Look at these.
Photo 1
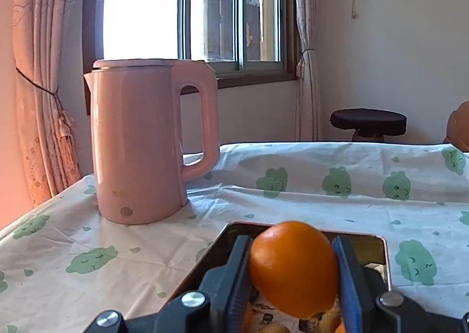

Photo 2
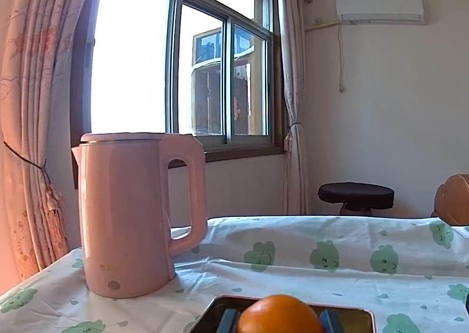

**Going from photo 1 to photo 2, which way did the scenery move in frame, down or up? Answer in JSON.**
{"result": "down"}

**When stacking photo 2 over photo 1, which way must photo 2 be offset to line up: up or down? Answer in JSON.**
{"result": "up"}

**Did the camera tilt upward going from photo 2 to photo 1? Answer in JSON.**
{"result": "no"}

